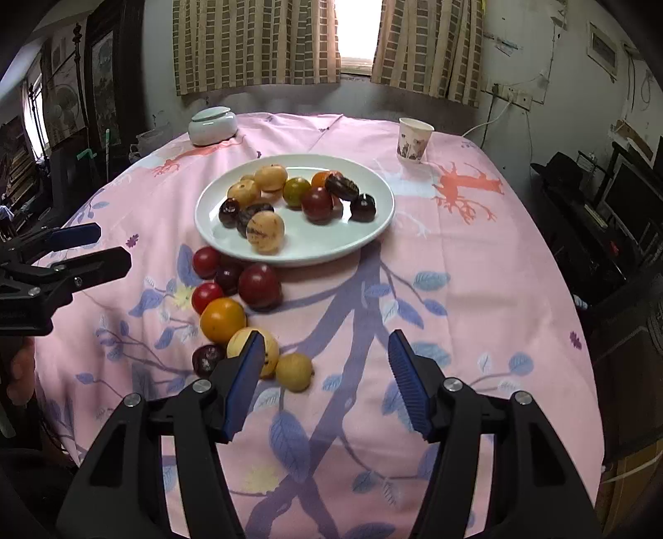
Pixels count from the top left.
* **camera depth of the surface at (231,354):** 17 centimetres.
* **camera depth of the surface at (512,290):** 23 centimetres.
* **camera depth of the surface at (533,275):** 25 centimetres.
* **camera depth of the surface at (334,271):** 26 centimetres.
